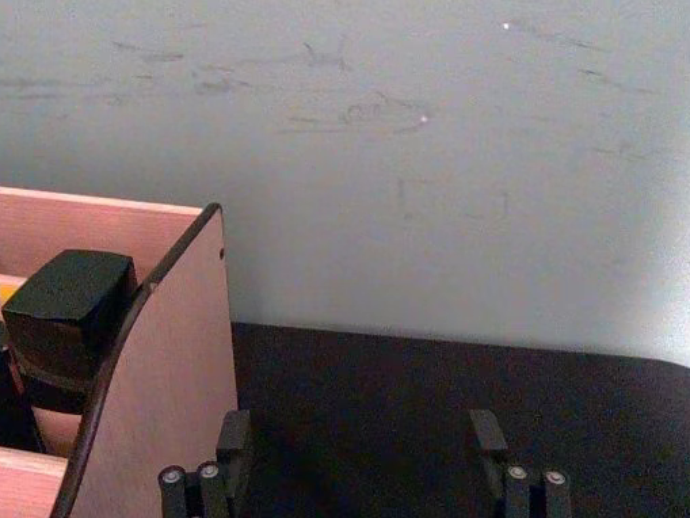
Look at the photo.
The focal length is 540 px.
(1) how far away is the point at (336, 446) from the camera in this shot
Solution: 11.5 inches
(2) Distance of the point at (385, 102) from the lens?
Solution: 12.0 inches
(3) Depth of the point at (102, 92) from the viewer?
Solution: 12.3 inches
(4) depth of the point at (509, 360) relative to the point at (44, 209), how much more
Solution: 4.7 inches
